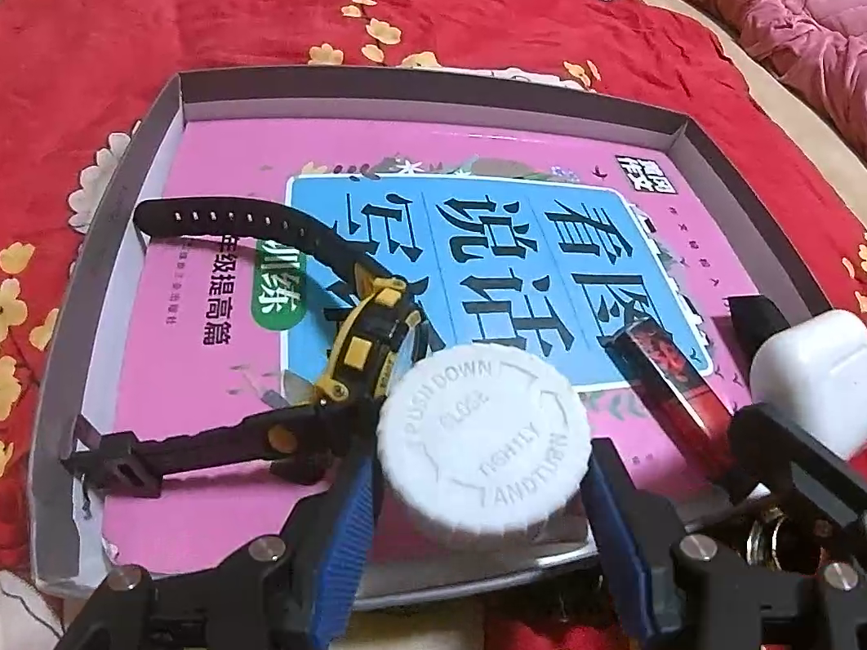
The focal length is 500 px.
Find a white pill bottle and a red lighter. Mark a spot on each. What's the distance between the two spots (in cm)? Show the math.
White pill bottle: at (482, 445), depth ≈ 10.6 cm
Red lighter: at (673, 388), depth ≈ 17.3 cm
Difference across the image ≈ 7.0 cm
Depth difference = 17.3 - 10.6 = 6.7 cm
Distance = sqrt(difference across the image^2 + depth difference^2) = sqrt(7.0^2 + 6.7^2) = 9.7 cm
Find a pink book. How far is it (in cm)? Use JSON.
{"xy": [229, 159], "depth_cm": 20.0}
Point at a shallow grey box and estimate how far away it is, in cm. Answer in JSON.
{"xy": [409, 83], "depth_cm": 23.6}
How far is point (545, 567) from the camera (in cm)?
11.0
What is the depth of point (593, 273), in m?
0.21
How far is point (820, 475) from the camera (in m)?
0.10
